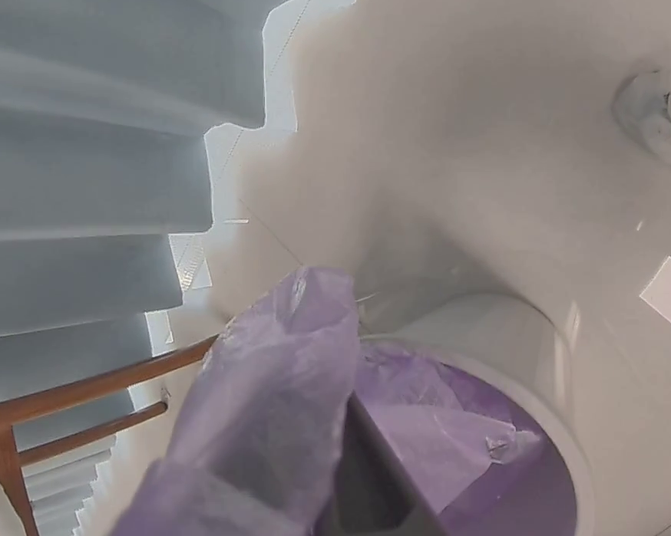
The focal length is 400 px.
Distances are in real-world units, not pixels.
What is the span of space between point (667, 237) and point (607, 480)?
27.1cm

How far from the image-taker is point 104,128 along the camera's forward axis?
1.398 ft

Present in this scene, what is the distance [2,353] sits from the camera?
510 mm

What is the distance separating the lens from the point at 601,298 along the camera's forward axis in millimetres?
372

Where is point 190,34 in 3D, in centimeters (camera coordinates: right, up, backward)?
(-16.7, 26.2, -38.5)

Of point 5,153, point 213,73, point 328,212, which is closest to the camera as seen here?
point 5,153

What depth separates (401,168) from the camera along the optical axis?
462 mm

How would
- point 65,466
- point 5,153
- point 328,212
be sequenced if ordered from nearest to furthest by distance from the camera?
point 5,153 < point 328,212 < point 65,466

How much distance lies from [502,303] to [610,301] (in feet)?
0.372

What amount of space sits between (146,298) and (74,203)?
0.768ft

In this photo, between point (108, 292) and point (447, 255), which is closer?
point (447, 255)

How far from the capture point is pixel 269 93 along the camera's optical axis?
545 mm

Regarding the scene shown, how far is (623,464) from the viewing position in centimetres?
37.8

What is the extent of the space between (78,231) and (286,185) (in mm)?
285

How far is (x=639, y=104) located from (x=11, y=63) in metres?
0.560

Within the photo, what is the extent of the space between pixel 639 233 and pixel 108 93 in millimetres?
559

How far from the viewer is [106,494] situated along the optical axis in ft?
3.500

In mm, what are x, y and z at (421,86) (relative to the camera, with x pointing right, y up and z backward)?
(104, 206, -426)

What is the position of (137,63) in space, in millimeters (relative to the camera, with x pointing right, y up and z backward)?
(-202, 200, -336)

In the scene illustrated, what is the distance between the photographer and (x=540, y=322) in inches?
14.80

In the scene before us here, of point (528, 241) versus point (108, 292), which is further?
point (108, 292)

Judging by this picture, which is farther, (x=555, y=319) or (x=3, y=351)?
(x=3, y=351)

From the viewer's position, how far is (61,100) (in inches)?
13.79
